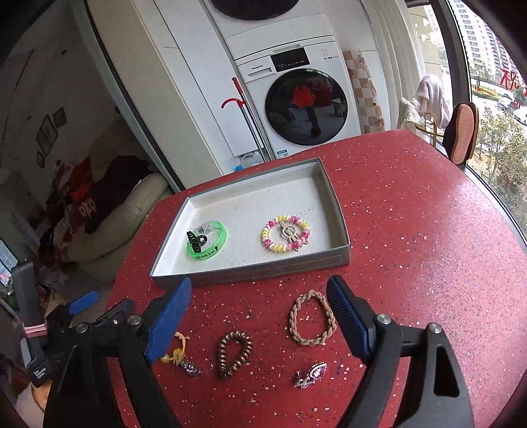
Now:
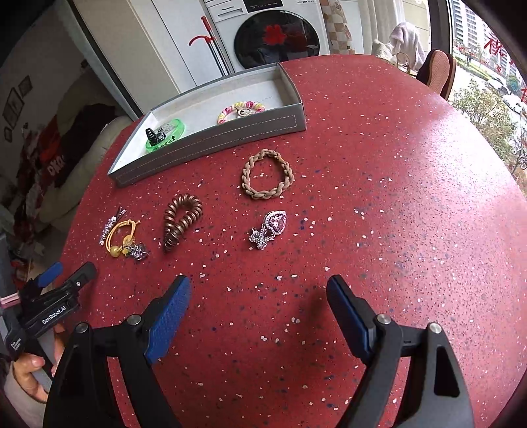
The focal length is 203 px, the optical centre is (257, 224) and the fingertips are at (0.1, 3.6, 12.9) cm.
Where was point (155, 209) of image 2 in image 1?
[204, 329]
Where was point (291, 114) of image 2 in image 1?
[337, 254]
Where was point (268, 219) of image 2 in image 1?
[312, 371]
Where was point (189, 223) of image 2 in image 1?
[242, 361]
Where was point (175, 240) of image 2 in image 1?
[230, 374]
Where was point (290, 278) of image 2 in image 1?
[323, 410]
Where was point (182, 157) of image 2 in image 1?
[229, 280]
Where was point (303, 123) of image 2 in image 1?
[348, 257]
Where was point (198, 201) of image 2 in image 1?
[249, 339]
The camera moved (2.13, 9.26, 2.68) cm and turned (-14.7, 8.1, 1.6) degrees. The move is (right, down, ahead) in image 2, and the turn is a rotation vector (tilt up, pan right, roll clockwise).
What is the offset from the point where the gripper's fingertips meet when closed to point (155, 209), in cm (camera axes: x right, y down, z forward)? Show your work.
In image 1: (204, 329)
Lens distortion: too large to triangulate
Depth ~ 21.6 cm
Right of the camera ~ -12.0 cm
Down from the camera ~ -1.8 cm
Offset = (right, down, depth) - fingertips = (-12.0, -1.8, 21.6) - (0.1, 3.6, 12.9) = (-12.1, -5.4, 8.7) cm
Between the fingers? no
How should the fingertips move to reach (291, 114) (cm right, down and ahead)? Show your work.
In image 1: (337, 254)
Lens distortion: too large to triangulate
Depth ~ 19.1 cm
Right of the camera ~ 3.5 cm
Down from the camera ~ -11.7 cm
Offset = (right, down, depth) - fingertips = (3.5, -11.7, 19.1) - (0.1, 3.6, 12.9) = (3.4, -15.3, 6.2) cm
Between the fingers? no
